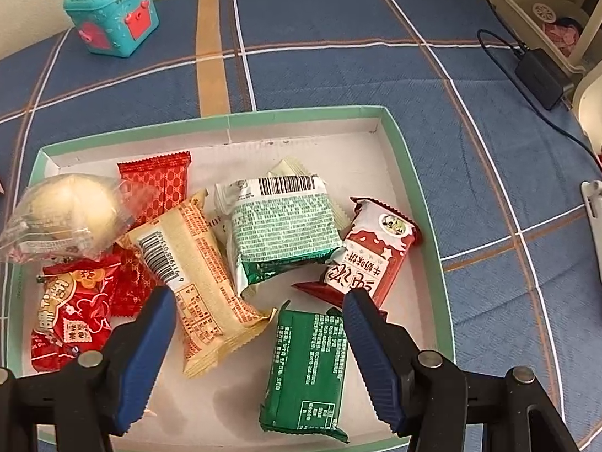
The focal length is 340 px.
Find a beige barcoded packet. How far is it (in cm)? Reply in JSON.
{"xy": [207, 278], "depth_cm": 17.7}
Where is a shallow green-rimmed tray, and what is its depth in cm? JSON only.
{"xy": [360, 156], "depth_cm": 25.4}
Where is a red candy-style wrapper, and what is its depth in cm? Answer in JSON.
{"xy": [71, 319], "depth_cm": 17.4}
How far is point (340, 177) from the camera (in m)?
0.248
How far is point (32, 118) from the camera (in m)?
0.302
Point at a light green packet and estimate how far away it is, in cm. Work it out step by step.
Location: (284, 226)
Endpoints: (230, 236), (332, 209)
Size in the image = √((332 − 230)² + (236 − 209)²) = 106 px
Real size ≈ 6.0 cm
Depth = focal length × real size / size in the image = 340 × 6.0 / 106 = 19.2 cm
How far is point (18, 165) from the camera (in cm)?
27.8
